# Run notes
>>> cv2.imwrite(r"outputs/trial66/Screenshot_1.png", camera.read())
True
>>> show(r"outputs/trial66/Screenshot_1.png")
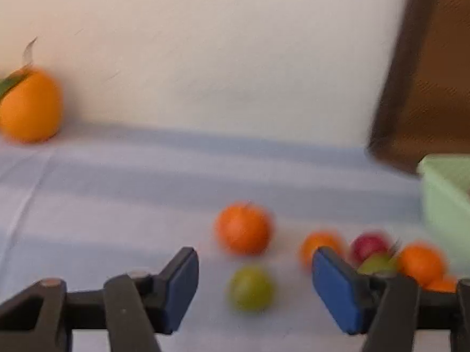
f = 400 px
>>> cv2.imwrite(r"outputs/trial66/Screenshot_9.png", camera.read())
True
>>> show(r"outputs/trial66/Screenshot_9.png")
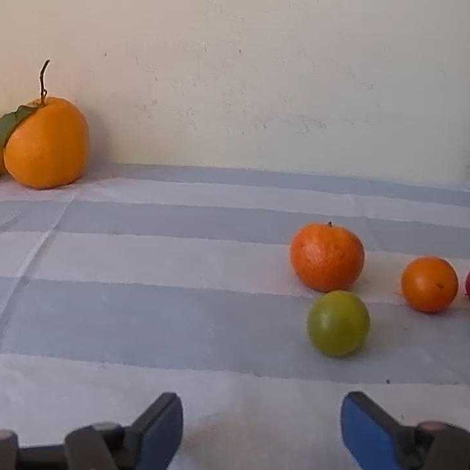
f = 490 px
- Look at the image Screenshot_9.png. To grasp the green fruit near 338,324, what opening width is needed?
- 3 cm
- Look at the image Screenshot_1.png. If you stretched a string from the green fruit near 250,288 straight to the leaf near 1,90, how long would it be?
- 32 cm
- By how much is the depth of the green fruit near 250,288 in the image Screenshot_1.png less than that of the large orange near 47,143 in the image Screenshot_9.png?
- 13 cm
